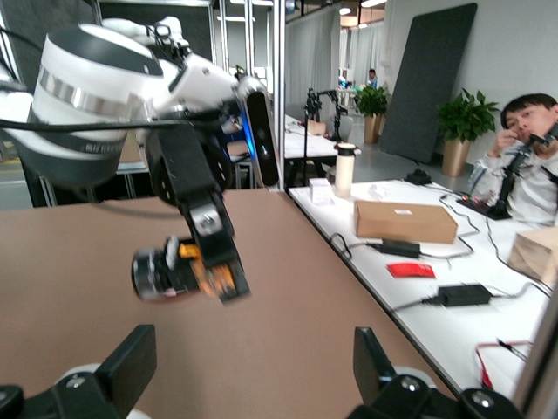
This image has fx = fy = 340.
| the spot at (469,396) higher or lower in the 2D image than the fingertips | lower |
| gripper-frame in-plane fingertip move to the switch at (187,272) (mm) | left by 81; down by 22 |
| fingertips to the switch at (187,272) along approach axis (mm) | 174 |
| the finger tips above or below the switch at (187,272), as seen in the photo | below |
